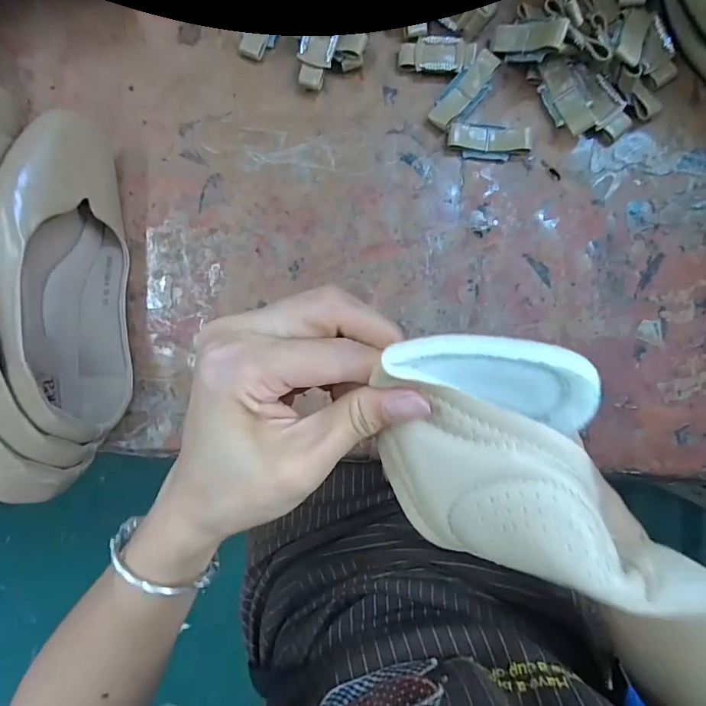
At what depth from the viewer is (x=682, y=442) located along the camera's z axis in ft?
1.152

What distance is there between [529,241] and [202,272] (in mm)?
278

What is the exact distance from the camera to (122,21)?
378 millimetres

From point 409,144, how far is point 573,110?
0.431 ft

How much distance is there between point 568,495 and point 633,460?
263 millimetres

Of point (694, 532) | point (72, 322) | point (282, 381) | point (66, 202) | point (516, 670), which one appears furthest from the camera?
point (694, 532)

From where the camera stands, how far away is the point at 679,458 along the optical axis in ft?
1.147

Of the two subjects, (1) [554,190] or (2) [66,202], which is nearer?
(2) [66,202]

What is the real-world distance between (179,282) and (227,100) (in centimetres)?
16.2

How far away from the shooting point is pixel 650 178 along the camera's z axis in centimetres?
36.0

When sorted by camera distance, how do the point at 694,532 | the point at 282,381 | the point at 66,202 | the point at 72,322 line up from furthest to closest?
the point at 694,532
the point at 72,322
the point at 66,202
the point at 282,381

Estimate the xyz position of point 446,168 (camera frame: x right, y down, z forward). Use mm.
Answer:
(79, -155, 366)

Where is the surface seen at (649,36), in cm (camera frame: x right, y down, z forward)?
(23.9, -25.5, 35.1)

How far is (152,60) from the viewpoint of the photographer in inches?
14.82

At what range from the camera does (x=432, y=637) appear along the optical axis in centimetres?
29.4

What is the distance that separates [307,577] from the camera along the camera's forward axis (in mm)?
381

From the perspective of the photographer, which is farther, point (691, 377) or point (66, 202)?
point (691, 377)

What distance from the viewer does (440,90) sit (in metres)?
0.365

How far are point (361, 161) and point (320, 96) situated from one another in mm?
68

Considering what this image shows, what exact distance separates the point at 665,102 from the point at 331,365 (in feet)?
1.301

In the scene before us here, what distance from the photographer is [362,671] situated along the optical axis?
0.927ft

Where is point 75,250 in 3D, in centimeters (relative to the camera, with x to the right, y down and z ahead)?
(-22.4, -8.3, 35.2)

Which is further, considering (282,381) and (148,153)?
(148,153)
